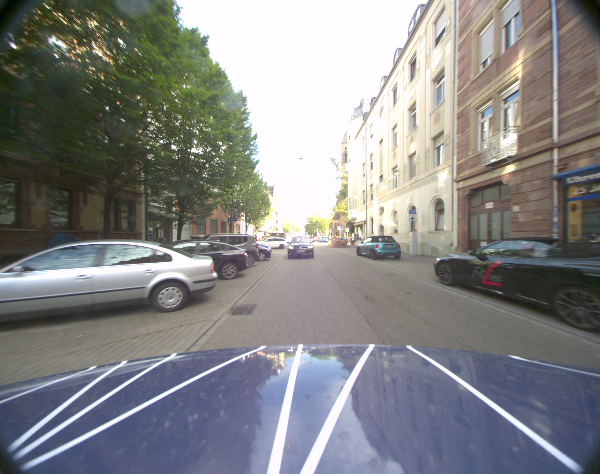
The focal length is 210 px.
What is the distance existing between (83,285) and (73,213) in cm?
1114

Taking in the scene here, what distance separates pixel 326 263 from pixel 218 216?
73.6ft

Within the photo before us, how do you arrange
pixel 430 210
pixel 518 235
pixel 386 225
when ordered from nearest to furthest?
1. pixel 518 235
2. pixel 430 210
3. pixel 386 225

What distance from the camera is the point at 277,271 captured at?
406 inches

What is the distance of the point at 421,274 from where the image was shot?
8356 millimetres

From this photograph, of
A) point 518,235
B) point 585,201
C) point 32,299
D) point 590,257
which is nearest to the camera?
point 32,299

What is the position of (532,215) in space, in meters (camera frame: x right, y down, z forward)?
(7.95, -0.81, 7.22)

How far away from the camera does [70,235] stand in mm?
10643

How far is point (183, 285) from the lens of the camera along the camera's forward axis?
4375mm

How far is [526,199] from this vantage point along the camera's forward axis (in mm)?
7407

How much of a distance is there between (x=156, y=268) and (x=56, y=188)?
36.1 feet

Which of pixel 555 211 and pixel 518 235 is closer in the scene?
pixel 555 211

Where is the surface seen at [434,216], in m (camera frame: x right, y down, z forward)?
(8.31, -1.43, 13.17)

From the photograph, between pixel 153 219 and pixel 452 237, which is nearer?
pixel 452 237

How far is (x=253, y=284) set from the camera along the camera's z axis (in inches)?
293

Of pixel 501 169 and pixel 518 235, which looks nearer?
pixel 518 235

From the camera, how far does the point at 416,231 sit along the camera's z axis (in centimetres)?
1507

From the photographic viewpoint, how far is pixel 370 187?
82.7 feet

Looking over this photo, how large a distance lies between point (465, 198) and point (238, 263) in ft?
36.1

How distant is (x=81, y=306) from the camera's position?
355 cm

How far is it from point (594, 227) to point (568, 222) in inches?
36.9

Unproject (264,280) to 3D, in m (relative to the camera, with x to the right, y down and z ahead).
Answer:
(-1.43, 1.62, 8.34)

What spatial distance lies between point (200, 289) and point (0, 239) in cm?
1027
